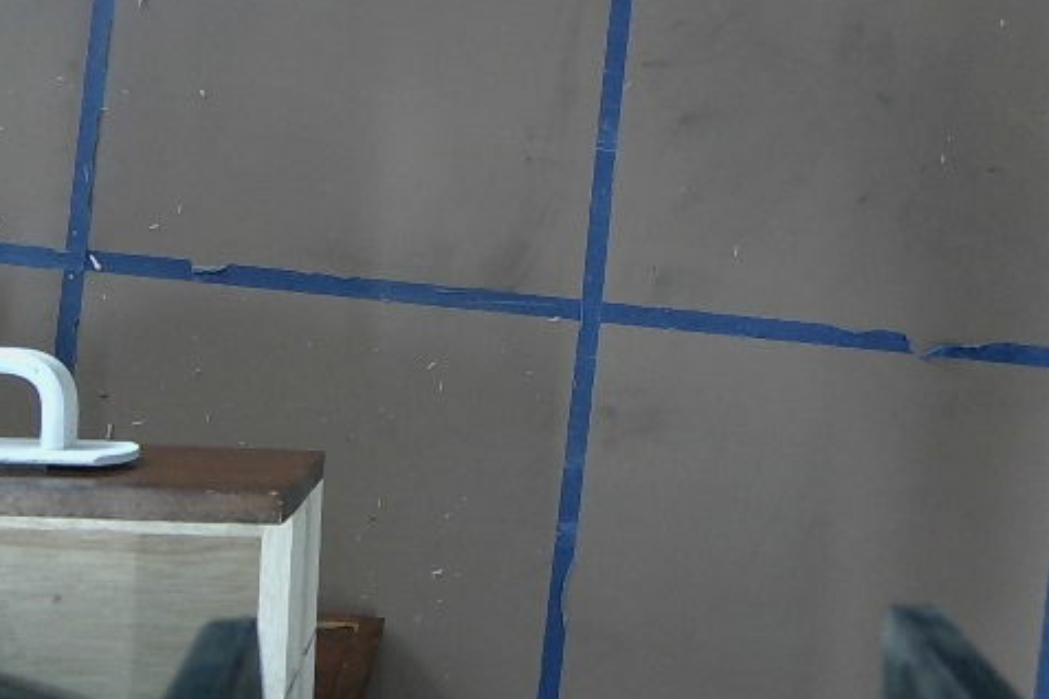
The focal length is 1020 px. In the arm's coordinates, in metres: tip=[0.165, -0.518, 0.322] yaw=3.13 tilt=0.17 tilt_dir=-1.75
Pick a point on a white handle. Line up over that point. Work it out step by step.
White handle: pixel (40, 370)
Spot straight below the gripper: (502, 433)
Error right in the picture ≈ -0.163 m
Error up in the picture ≈ 0.038 m
Picture right, in the arm's axes = (cos(yaw), sin(yaw)) = (cos(3.13), sin(3.13)) = (-1.000, 0.012)
Picture up, in the arm's axes = (-sin(yaw), cos(yaw)) = (-0.012, -1.000)
Move = error right · picture right + error up · picture up = -0.163 · (-1.000, 0.012) + 0.038 · (-0.012, -1.000) = (0.163, -0.040) m
New position = tip + move = (0.165, -0.518) + (0.163, -0.040) = (0.328, -0.558) m
Distance to move = √(0.163² + (-0.040)²) = 0.168 m
Lined up already (within 0.02 m)? 0.168 ≥ 0.02, so no
